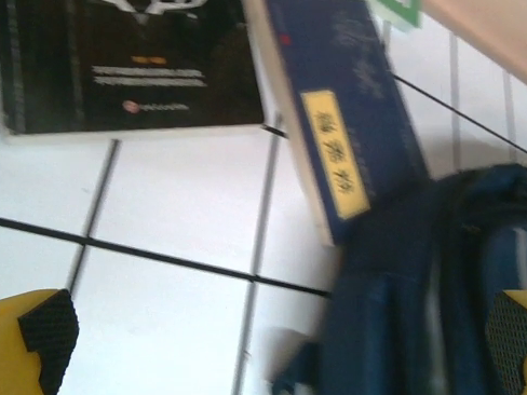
Depth-wise, along the approach, the blue book at (x=338, y=142) lies in front of the fingers by 215 millimetres.
For the TCP to aim directly at the black book at (x=116, y=12), the required in-plane correction is 93 millimetres left and 38 millimetres up.
In the left-right direction, the blue book at (x=338, y=142) is displaced from the claw by 43 millimetres right.
